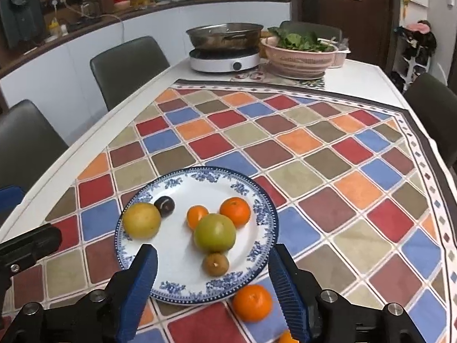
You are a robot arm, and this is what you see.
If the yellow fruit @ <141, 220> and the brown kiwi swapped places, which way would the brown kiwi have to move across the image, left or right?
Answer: left
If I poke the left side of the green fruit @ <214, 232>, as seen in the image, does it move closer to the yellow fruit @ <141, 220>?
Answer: no
